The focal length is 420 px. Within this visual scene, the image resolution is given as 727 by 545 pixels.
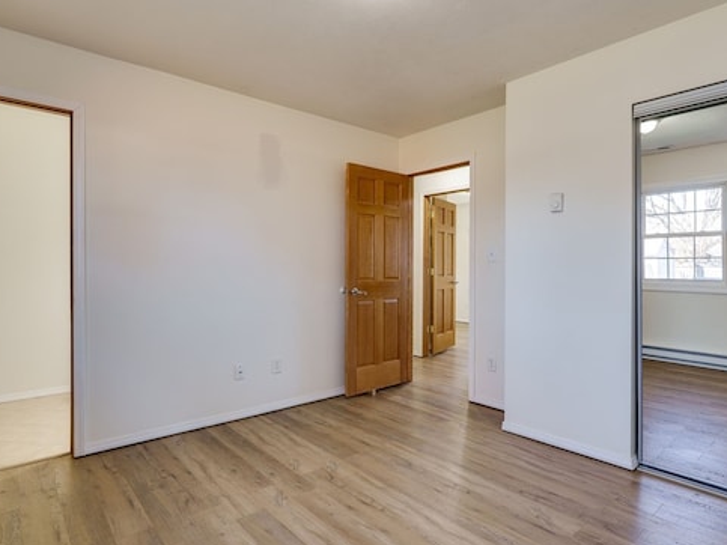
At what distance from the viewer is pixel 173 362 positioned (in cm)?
306

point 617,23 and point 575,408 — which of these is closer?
point 617,23

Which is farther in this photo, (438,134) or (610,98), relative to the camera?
(438,134)

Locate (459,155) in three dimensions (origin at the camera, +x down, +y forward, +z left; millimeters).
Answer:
(-1092, 3924, -901)

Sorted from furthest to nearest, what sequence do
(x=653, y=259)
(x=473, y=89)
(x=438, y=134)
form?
1. (x=438, y=134)
2. (x=473, y=89)
3. (x=653, y=259)

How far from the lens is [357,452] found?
110 inches

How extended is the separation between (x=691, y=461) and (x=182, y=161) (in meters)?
3.85

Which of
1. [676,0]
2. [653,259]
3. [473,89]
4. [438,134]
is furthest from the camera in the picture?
[438,134]

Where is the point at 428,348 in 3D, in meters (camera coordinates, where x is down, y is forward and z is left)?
(1.04, 5.72, -0.88)

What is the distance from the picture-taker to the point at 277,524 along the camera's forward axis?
2003 mm

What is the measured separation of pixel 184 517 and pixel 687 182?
3338 millimetres

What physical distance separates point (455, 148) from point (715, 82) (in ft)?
6.58

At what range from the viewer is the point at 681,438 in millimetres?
2578

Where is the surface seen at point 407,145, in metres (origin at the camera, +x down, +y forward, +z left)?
(-1.37, 4.50, -0.47)

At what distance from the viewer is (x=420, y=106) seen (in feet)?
11.8

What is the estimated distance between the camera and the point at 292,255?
3725 millimetres

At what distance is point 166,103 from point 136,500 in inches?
101

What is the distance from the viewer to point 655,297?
2576 mm

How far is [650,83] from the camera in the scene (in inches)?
97.3

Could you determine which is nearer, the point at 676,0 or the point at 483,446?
the point at 676,0

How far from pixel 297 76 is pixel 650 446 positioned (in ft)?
11.1

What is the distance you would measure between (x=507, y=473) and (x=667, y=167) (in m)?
2.08

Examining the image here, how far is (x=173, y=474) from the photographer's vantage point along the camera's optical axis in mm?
2472
